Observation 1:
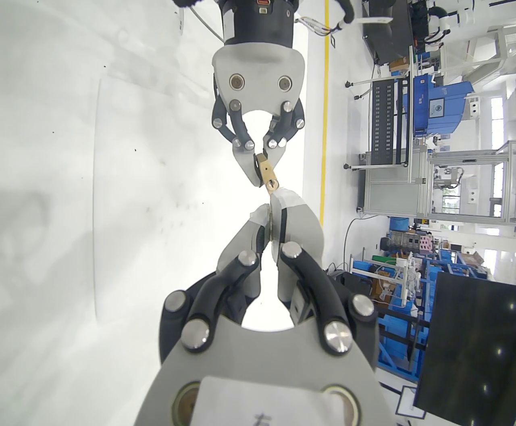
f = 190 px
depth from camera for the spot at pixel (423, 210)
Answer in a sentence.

Seen from the camera, the spot at pixel (423, 210) lies at a depth of 2.5 m.

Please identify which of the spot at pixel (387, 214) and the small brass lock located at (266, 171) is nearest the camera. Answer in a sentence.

In the depth comparison of the spot at pixel (387, 214) and the small brass lock located at (266, 171), the closer one is the small brass lock located at (266, 171).

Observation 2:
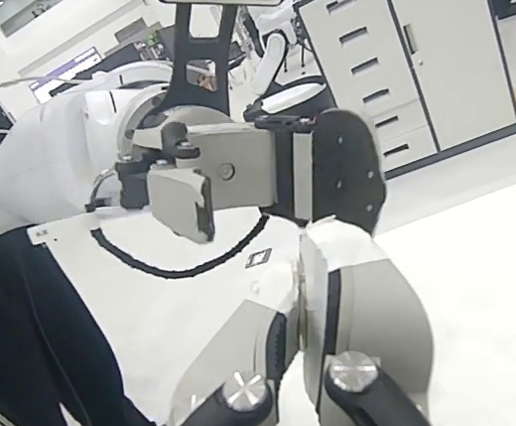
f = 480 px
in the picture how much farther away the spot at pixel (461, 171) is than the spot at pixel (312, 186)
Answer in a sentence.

The spot at pixel (461, 171) is farther from the camera than the spot at pixel (312, 186) by 1.8 m.

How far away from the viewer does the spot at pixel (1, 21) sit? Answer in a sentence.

Looking through the camera, the spot at pixel (1, 21) is about 6.0 m away.

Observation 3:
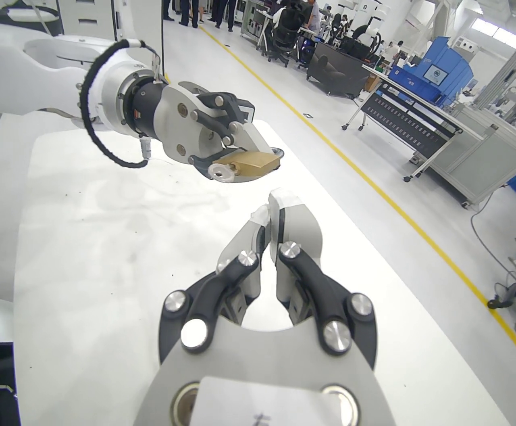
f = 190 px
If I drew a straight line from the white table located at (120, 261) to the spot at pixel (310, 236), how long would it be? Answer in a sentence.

The Euclidean distance from the white table located at (120, 261) to the spot at pixel (310, 236) measures 0.3 m.

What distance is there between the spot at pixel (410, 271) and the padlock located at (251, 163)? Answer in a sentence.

The distance of the spot at pixel (410, 271) from the padlock located at (251, 163) is about 1.7 m.

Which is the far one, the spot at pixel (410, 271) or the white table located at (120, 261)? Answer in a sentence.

Of the spot at pixel (410, 271) and the white table located at (120, 261), the more remote from the camera is the spot at pixel (410, 271).

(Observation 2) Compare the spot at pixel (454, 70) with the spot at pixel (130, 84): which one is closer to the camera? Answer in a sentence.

Checking the spot at pixel (454, 70) against the spot at pixel (130, 84), the one with less depth is the spot at pixel (130, 84).

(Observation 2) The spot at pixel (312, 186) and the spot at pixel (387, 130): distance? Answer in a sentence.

The distance of the spot at pixel (312, 186) from the spot at pixel (387, 130) is about 2.1 m.

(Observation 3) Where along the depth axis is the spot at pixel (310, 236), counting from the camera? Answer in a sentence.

Relative to the camera, the spot at pixel (310, 236) sits at a depth of 0.1 m.

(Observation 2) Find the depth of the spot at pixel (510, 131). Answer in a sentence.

In camera coordinates, the spot at pixel (510, 131) has a depth of 2.1 m.

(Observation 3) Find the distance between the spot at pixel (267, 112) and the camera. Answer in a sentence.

The distance from the camera to the spot at pixel (267, 112) is 2.4 m.

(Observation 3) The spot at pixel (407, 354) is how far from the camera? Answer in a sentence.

The photo places the spot at pixel (407, 354) at a depth of 0.3 m.

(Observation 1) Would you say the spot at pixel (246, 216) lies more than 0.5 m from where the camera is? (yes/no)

No.

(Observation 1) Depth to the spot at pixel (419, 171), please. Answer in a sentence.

Looking through the camera, the spot at pixel (419, 171) is about 2.5 m away.

